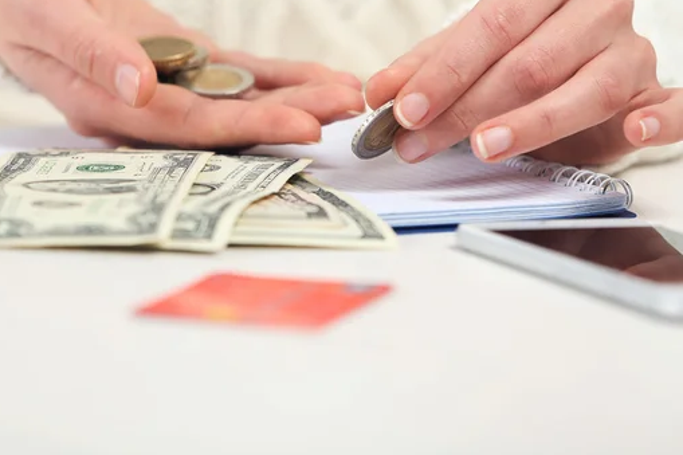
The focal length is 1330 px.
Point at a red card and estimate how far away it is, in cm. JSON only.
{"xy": [266, 301], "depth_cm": 36.1}
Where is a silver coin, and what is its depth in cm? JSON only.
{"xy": [216, 81], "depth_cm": 56.3}
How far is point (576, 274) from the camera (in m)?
0.38
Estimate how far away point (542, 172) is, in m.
0.49
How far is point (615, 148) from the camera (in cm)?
50.6
